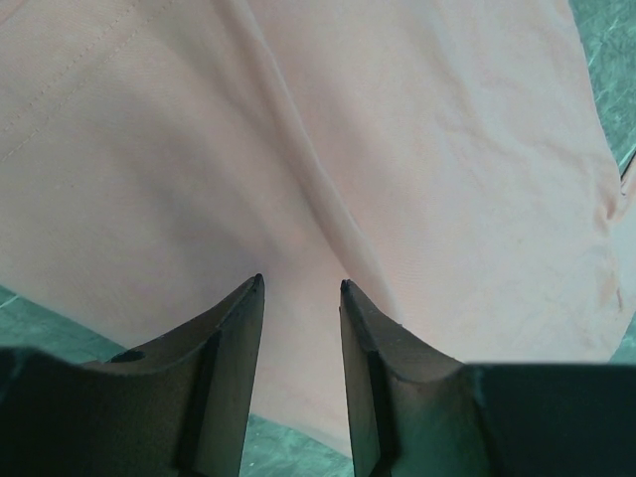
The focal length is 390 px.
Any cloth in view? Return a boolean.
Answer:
true
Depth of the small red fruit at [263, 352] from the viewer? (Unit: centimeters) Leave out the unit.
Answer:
no small red fruit visible
